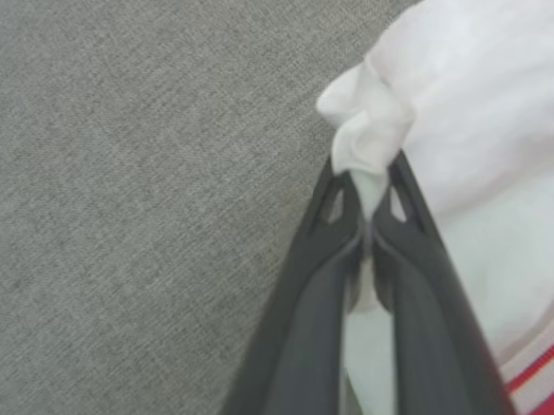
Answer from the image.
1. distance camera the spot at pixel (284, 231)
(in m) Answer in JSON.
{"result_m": 0.155}
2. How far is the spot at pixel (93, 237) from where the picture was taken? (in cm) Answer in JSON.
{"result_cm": 17.2}
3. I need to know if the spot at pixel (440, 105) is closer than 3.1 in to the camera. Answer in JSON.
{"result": false}
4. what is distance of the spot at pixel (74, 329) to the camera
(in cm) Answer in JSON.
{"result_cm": 17.1}
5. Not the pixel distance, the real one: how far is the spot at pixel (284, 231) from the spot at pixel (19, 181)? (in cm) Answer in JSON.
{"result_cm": 9.3}
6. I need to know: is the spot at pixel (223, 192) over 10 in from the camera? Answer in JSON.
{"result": false}
